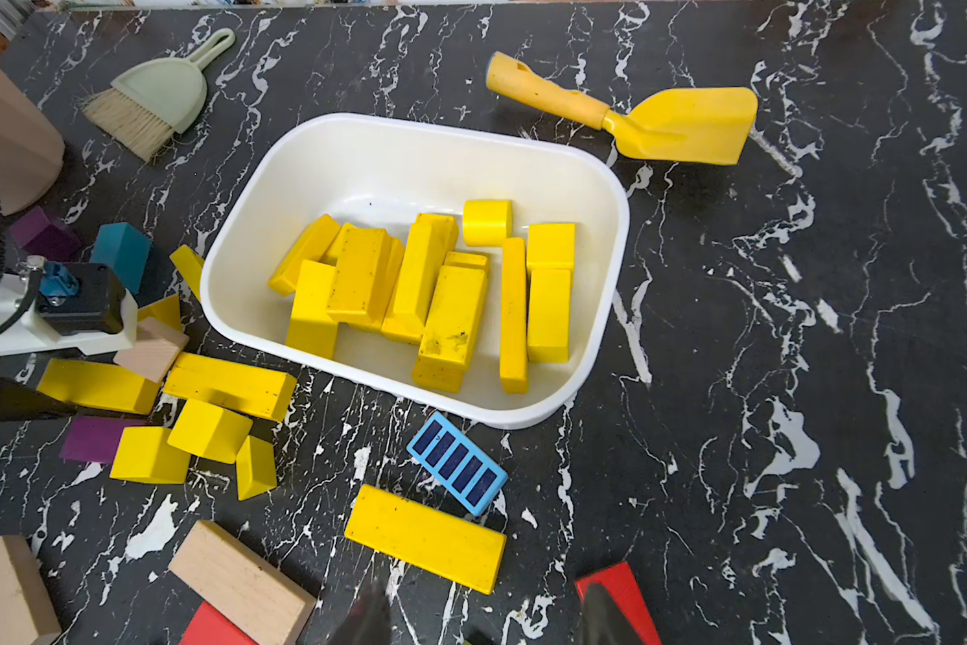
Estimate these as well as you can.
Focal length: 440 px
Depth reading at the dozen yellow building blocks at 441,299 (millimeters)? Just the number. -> 277
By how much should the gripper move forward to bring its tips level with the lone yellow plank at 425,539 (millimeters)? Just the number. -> 115
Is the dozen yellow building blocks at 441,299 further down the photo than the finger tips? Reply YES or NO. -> NO
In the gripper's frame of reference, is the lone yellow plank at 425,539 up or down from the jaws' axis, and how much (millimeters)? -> down by 107
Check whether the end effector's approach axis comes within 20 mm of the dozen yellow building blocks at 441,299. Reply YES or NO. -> NO
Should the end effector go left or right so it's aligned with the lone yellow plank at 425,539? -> left
